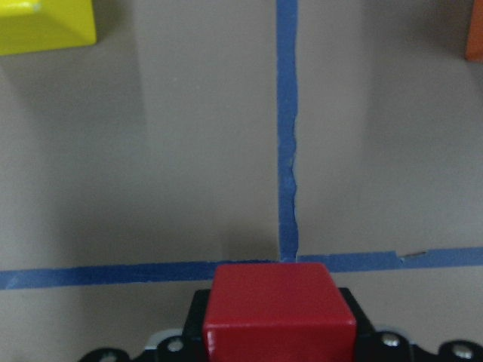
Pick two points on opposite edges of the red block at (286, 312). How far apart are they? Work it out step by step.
True size ≈ 4.8 cm
Opposite edges: (206, 312), (351, 312)
Size in pixels = 351 - 206 = 145 px
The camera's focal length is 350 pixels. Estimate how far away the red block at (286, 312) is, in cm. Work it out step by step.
Depth = focal length × true size / size in pixels = 350 × 4.8 / 145 = 11.6 cm
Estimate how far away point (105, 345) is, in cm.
18.1
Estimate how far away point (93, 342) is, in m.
0.18
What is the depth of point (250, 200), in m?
0.17
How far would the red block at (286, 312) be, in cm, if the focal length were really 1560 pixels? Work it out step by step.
Depth = focal length × true size / size in pixels = 1560 × 4.8 / 145 = 51.6 cm
